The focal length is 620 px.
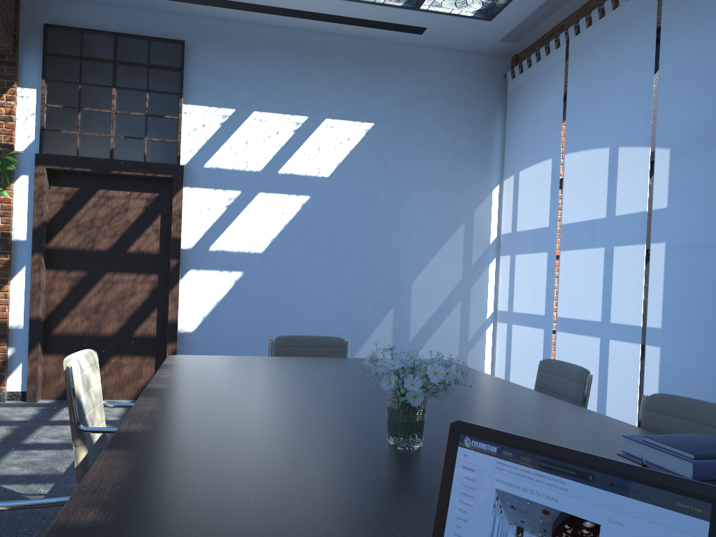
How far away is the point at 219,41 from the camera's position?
255 inches

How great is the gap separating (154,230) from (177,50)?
1849mm

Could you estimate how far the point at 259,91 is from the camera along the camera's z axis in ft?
21.5

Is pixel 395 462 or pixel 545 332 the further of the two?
pixel 545 332

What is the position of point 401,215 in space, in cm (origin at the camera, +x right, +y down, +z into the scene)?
(49, -88, 694)

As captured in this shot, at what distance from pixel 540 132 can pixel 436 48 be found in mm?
1629

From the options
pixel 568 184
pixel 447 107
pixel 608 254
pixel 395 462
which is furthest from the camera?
pixel 447 107

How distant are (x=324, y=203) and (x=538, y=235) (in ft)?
7.44

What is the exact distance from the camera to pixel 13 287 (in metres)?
6.09

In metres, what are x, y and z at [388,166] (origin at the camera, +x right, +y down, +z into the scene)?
(0.34, -1.41, 6.89)

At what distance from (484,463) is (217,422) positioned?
136cm

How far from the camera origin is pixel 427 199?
23.0 feet

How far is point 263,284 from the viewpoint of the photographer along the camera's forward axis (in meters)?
6.62

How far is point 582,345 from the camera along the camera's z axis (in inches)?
214

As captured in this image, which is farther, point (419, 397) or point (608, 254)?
point (608, 254)

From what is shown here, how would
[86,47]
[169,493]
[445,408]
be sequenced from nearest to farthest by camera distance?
1. [169,493]
2. [445,408]
3. [86,47]

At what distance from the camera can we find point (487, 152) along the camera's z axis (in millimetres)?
7141

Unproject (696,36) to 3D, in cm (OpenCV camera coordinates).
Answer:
(232, -176, 424)

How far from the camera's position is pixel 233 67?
256 inches

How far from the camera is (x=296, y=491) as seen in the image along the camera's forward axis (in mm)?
1408

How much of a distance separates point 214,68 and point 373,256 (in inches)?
102

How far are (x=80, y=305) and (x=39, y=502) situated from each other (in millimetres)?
4951

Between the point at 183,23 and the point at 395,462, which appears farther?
the point at 183,23
